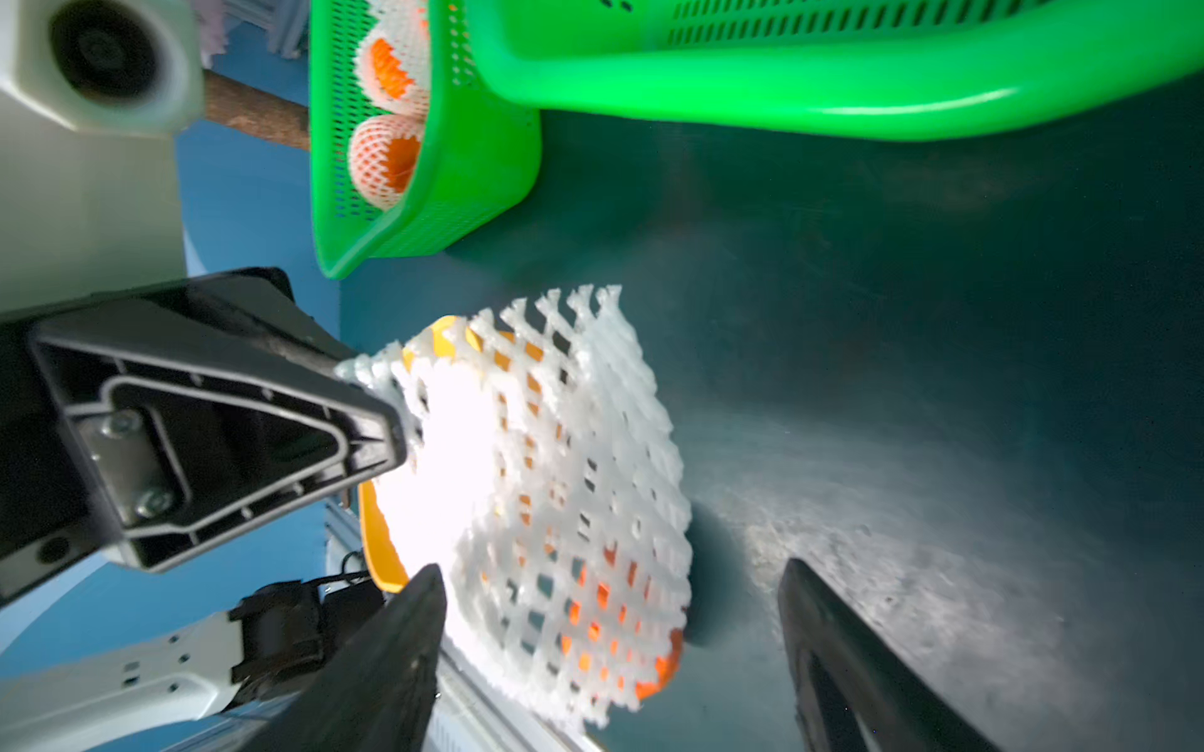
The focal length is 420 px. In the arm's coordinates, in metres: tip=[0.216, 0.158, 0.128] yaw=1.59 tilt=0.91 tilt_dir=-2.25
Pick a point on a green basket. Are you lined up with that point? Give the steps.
Green basket: pixel (478, 158)
Going straight down, the gripper lands at: (803, 495)
Offset right in the image: about -0.168 m
Offset up in the image: about 0.174 m
Image right, in the arm's axes = (cos(yaw), sin(yaw)) = (cos(1.59), sin(1.59)) = (-0.019, 1.000)
Image up, in the arm's axes = (-sin(yaw), cos(yaw)) = (-1.000, -0.019)
Move = offset right * image right + offset up * image up = -0.168 * (-0.019, 1.000) + 0.174 * (-1.000, -0.019) = (-0.171, -0.171) m
New position = tip + move = (0.216, 0.158) + (-0.171, -0.171) = (0.045, -0.013) m
Distance to move = sqrt((-0.171)^2 + (-0.171)^2) = 0.242 m
Lined up (within 0.02 m)? 0.242 >= 0.02, so no
